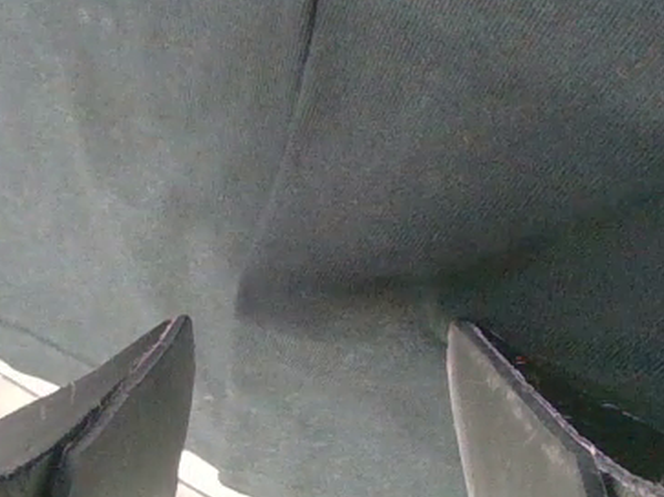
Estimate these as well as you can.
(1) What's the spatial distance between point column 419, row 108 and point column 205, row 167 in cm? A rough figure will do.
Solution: Roughly 5cm
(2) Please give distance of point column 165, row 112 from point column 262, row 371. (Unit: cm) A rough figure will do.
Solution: Roughly 7cm
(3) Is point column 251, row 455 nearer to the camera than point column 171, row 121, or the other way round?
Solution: Point column 171, row 121
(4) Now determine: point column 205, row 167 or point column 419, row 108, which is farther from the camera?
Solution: Point column 205, row 167
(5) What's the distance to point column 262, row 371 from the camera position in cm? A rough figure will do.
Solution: Roughly 18cm
